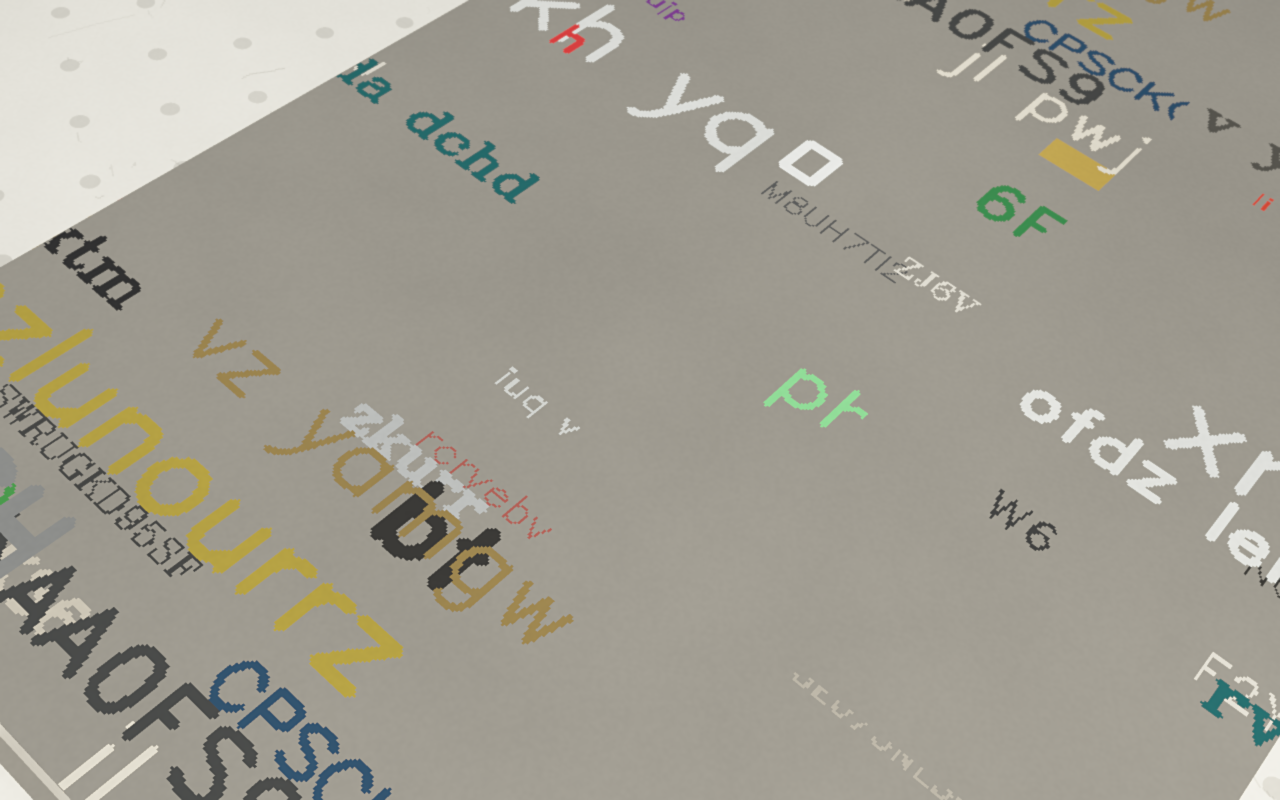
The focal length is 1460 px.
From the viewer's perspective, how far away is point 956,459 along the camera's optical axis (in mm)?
191

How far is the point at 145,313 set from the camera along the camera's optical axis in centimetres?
19.1

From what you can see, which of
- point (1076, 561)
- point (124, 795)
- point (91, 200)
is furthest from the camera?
point (91, 200)

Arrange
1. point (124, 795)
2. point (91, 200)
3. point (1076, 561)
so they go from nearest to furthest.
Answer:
point (124, 795)
point (1076, 561)
point (91, 200)

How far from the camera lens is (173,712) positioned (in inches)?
6.22

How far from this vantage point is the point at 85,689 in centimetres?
15.9

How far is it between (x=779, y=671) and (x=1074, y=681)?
3.5cm

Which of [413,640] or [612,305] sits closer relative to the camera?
[413,640]

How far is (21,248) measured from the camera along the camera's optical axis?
0.764 ft

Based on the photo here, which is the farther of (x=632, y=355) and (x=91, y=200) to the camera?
(x=91, y=200)

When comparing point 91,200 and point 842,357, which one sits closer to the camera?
point 842,357

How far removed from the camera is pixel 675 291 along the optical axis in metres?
0.204

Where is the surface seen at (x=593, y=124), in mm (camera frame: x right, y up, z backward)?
(-7, 42, -223)

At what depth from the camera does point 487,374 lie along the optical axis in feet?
0.627

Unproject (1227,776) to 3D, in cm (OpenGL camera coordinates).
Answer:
(6.7, -4.3, -16.7)

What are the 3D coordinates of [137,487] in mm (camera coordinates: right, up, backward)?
(-60, -10, -175)

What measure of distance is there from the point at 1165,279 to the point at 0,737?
0.563 ft

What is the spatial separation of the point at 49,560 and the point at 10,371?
0.096 feet

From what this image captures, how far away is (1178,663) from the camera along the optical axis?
0.575 ft

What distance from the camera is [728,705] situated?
0.543 ft

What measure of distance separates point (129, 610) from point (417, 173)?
78 mm

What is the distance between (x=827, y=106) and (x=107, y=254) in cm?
11.1

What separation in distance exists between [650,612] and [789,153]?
3.32 inches
